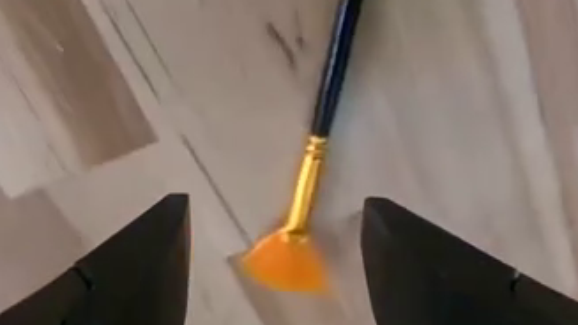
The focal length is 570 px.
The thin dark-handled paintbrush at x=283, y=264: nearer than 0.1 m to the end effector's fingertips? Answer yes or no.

Yes

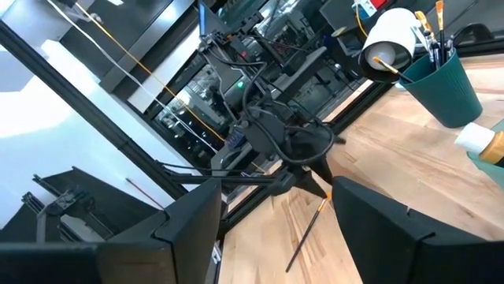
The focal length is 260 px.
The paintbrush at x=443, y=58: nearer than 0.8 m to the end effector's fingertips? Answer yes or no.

Yes

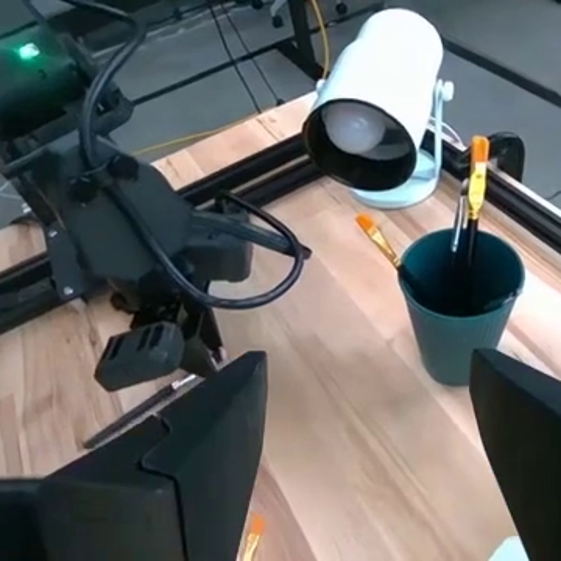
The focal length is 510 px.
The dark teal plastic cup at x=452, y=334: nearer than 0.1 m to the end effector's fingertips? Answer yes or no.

No

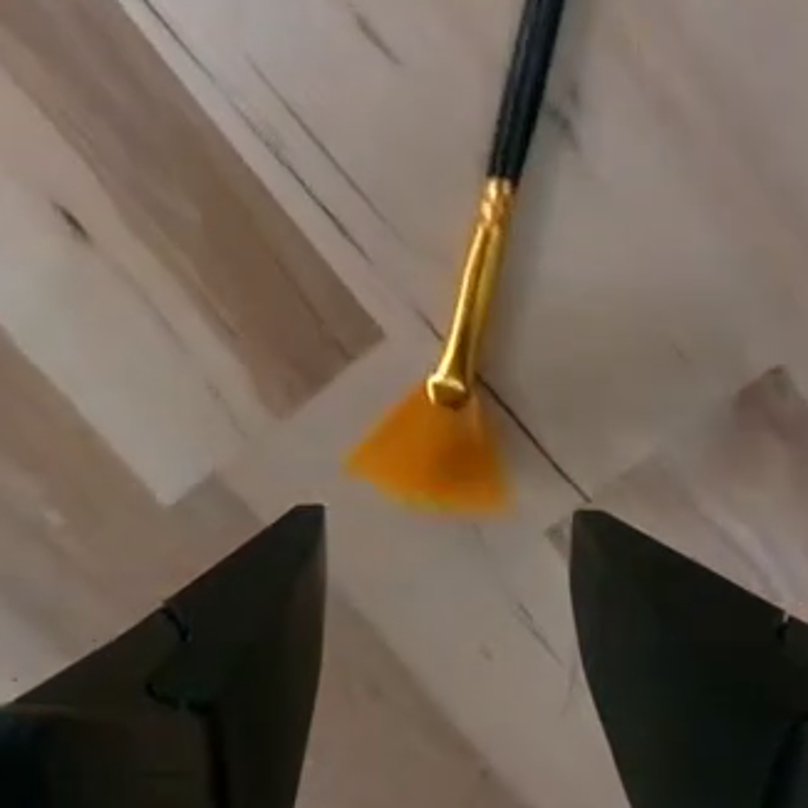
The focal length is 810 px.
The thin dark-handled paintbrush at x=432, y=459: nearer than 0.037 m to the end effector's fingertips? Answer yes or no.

Yes

